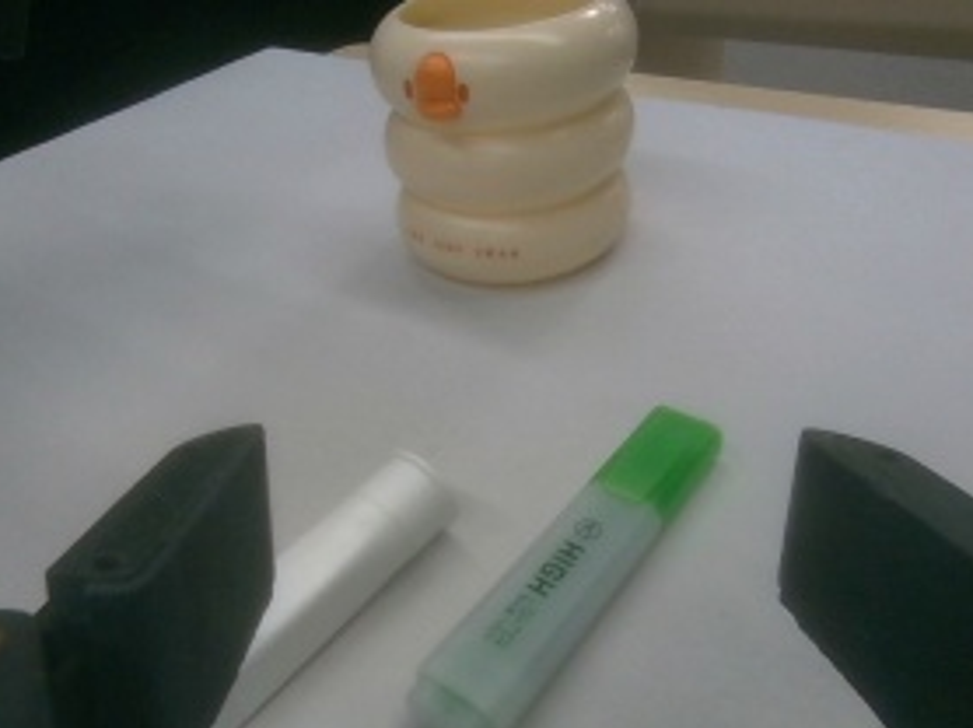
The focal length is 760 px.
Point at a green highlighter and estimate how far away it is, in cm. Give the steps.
Pixel: (565, 572)
Edges: (527, 555), (601, 614)
Size in the image = √((601 − 527)² + (614 − 555)²) = 95 px
Real size ≈ 2.3 cm
Depth = focal length × real size ÷ size in the image = 760 × 2.3 ÷ 95 = 18.4 cm
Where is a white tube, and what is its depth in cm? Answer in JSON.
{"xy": [337, 572], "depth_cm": 19.2}
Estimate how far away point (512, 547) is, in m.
0.22
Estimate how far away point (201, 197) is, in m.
0.42
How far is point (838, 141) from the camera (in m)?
0.39
